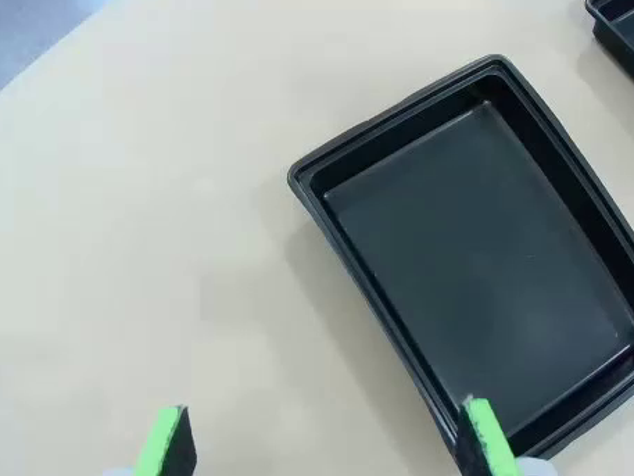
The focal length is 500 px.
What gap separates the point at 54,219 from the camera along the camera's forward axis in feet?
0.98

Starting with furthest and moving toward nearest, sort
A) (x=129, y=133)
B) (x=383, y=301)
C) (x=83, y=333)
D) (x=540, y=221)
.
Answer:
(x=129, y=133), (x=83, y=333), (x=540, y=221), (x=383, y=301)

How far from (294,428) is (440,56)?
0.23 m

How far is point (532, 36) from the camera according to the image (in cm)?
28.4

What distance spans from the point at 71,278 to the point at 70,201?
0.167 feet

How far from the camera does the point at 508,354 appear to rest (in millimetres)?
245

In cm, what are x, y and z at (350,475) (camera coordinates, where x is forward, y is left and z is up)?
(24.3, -1.7, -12.5)

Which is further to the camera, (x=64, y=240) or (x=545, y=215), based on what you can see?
(x=64, y=240)

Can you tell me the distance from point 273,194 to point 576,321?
0.18m

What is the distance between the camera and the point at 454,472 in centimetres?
23.6

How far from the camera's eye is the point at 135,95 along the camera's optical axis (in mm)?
311

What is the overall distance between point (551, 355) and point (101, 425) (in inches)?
10.23

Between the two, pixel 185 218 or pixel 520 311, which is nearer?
pixel 520 311

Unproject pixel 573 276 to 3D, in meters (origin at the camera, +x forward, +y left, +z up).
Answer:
(0.248, -0.140, -0.020)

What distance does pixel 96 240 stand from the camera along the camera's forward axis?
11.46 inches

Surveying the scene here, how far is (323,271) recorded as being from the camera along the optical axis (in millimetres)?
269

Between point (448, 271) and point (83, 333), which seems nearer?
point (448, 271)

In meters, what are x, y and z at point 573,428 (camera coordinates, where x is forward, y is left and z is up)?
(0.207, -0.124, -0.091)

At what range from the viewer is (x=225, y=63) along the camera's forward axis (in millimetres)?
306

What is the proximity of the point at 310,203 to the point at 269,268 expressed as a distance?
0.161 ft

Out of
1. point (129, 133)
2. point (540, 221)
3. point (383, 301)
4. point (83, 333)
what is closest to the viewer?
point (383, 301)

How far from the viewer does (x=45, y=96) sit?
32.4cm

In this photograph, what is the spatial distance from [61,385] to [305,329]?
0.16 m
